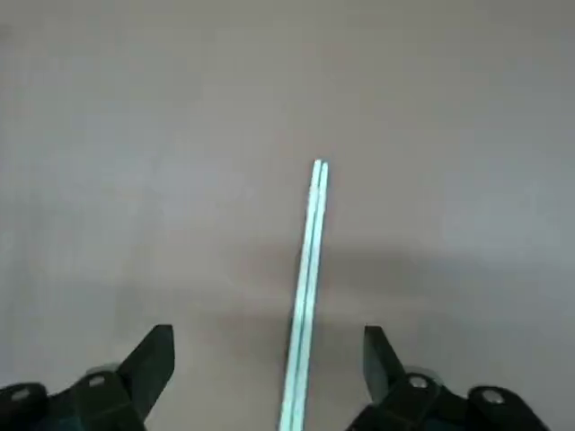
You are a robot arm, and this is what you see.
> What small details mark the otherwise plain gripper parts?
Round, greyish screw heads
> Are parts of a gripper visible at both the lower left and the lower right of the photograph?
Yes, gripper parts are visible at both lower corners.
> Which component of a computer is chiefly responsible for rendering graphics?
The graphics processing unit (GPU)
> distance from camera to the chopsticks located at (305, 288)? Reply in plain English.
The chopsticks located at (305, 288) lie at roughly 0.255 metres from the camera.
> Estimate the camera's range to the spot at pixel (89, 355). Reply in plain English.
The distance between the camera and the spot at pixel (89, 355) comes out to 0.250 metres.
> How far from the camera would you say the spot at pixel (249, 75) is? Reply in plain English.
The spot at pixel (249, 75) is at a depth of 0.257 metres.
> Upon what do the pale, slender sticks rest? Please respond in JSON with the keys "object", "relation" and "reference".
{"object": "pale slender sticks", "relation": "on", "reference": "plain greyish-beige surface"}
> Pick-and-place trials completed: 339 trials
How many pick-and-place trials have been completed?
A total of 339 trials have been completed.
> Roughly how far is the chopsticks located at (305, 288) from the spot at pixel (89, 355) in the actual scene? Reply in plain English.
A straight line from the chopsticks located at (305, 288) to the spot at pixel (89, 355) would be 0.164 metres long.
